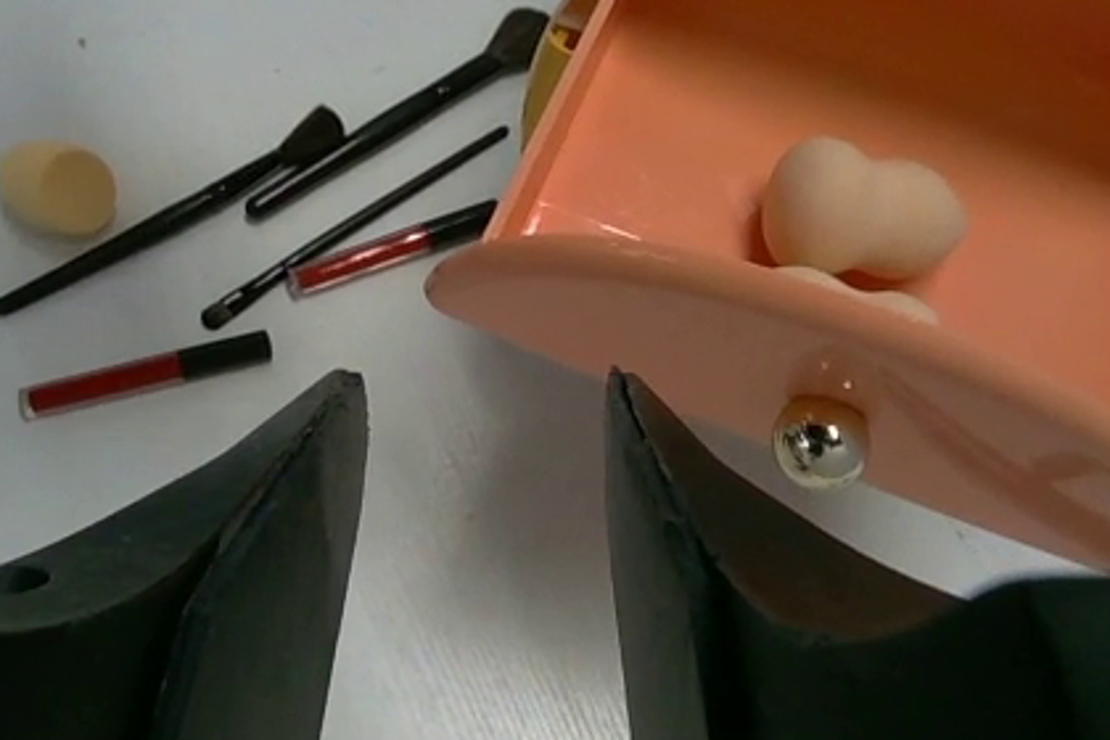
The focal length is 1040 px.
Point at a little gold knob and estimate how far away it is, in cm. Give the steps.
Location: (817, 440)
Opposite edges: (773, 442), (865, 442)
Size in pixels = 865 − 773 = 92 px
Real size ≈ 2.2 cm
Depth = focal length × real size ÷ size in pixels = 1040 × 2.2 ÷ 92 = 24.9 cm
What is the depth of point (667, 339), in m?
0.26
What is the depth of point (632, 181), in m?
0.30
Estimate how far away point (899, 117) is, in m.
0.32
